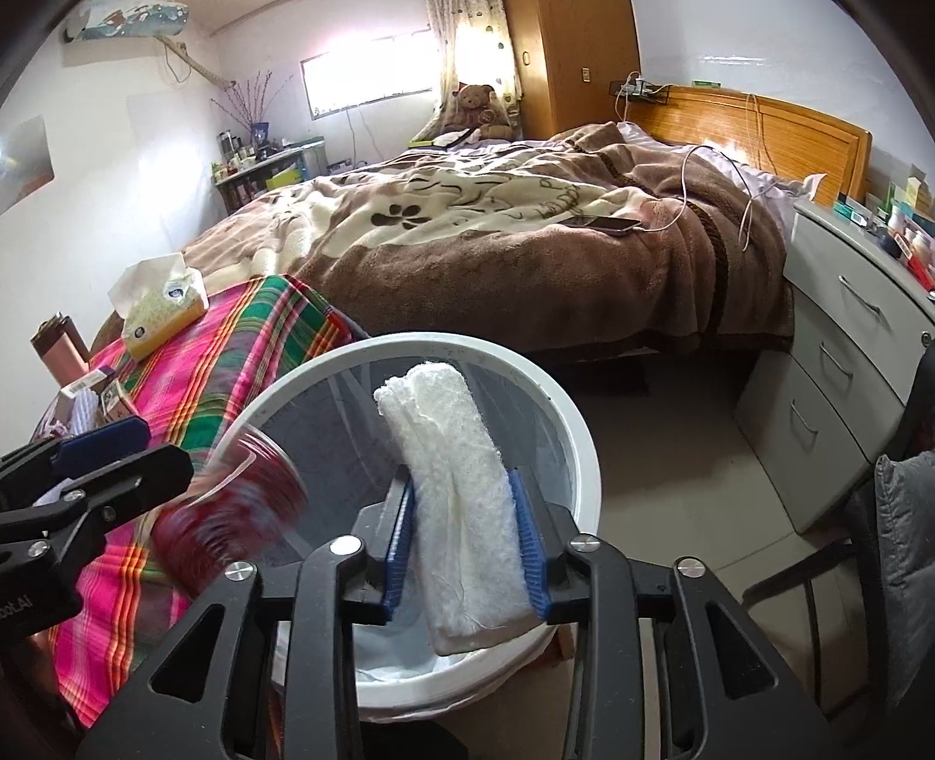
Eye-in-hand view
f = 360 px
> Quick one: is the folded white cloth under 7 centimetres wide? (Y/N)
Y
